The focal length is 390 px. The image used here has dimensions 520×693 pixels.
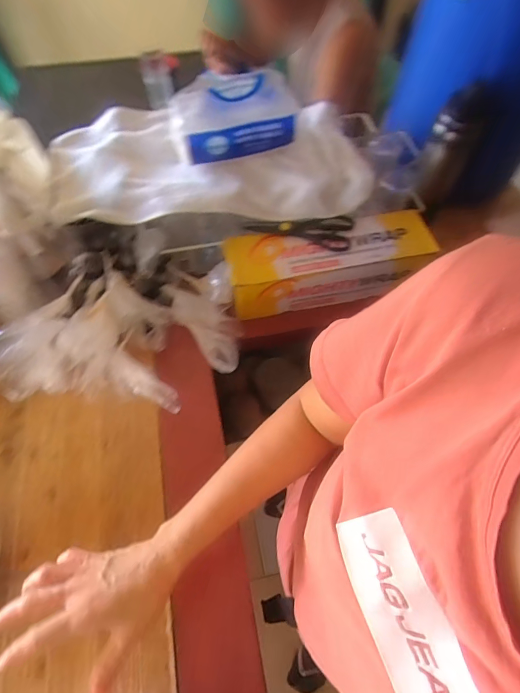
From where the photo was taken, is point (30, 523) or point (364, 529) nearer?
point (364, 529)

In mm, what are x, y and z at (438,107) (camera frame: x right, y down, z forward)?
(430, -575, 935)

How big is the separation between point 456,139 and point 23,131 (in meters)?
0.772

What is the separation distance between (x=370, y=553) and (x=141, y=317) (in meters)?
0.518

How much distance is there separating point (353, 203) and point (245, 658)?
712 millimetres

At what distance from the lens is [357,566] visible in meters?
0.246

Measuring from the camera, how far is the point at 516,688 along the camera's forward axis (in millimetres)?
185

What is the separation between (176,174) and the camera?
65.0cm

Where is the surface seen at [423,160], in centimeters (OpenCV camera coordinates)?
(30.7, -35.0, 73.1)

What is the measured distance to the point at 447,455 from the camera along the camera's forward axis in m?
0.212

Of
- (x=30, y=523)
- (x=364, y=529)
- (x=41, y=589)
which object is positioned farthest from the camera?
(x=30, y=523)

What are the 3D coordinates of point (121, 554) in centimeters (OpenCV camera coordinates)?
(-14.0, 21.0, 39.2)

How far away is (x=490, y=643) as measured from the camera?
193mm

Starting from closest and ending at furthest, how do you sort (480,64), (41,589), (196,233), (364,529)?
(364,529) → (41,589) → (196,233) → (480,64)

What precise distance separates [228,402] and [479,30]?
1.005m

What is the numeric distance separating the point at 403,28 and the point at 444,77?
1.438m

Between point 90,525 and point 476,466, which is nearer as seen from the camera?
point 476,466

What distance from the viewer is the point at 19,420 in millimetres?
606

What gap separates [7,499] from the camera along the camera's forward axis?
54.7 cm

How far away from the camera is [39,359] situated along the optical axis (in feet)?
1.899

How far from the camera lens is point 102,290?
0.661 meters

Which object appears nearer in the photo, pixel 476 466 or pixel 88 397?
pixel 476 466

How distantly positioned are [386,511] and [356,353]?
0.107 metres
